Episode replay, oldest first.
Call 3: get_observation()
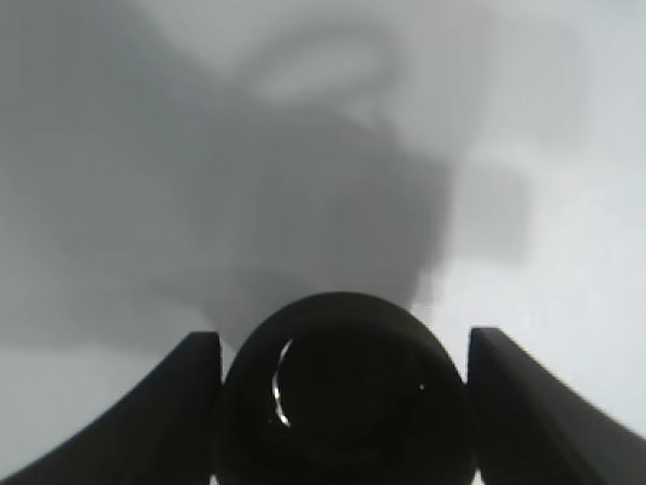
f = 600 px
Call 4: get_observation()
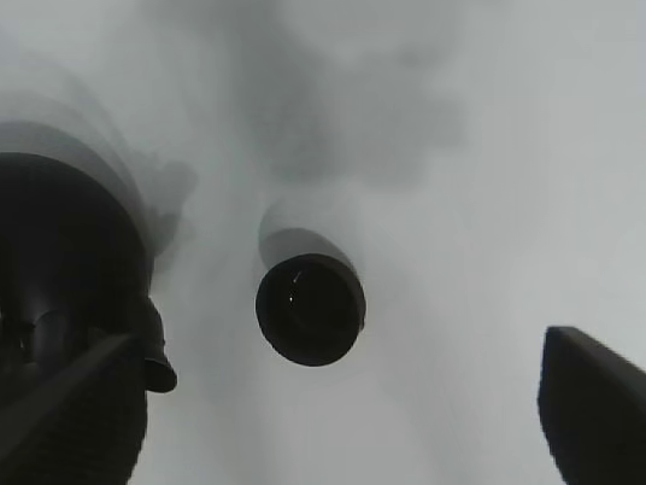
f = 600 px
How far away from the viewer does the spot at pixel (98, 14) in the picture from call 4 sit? roughly 33.2 centimetres
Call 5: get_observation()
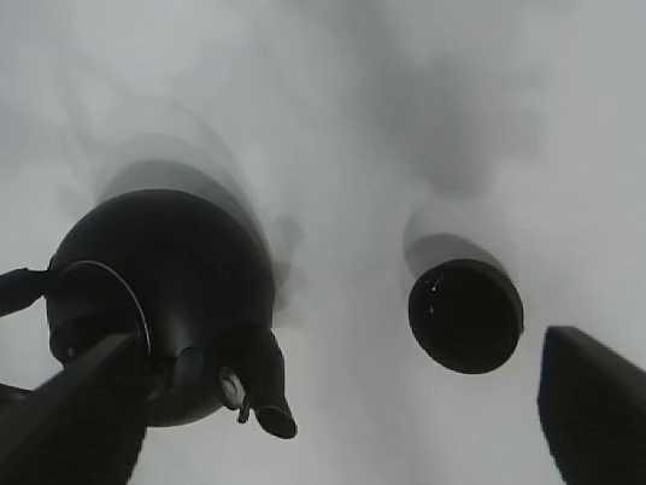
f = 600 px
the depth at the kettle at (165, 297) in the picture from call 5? roughly 29.4 centimetres
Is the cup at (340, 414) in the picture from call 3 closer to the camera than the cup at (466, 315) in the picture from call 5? yes
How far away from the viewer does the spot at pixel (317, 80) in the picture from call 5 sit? roughly 33.9 centimetres
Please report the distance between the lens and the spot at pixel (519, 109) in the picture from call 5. roughly 29.3 centimetres
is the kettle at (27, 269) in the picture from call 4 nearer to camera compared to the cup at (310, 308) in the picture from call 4 yes
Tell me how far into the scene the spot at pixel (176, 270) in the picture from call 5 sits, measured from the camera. roughly 30.1 centimetres
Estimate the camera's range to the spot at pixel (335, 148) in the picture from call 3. roughly 15.4 centimetres
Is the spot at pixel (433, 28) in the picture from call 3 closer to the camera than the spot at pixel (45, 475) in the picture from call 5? no
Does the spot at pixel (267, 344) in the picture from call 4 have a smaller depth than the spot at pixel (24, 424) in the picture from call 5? no
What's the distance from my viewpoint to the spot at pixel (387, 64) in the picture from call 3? roughly 14.7 centimetres
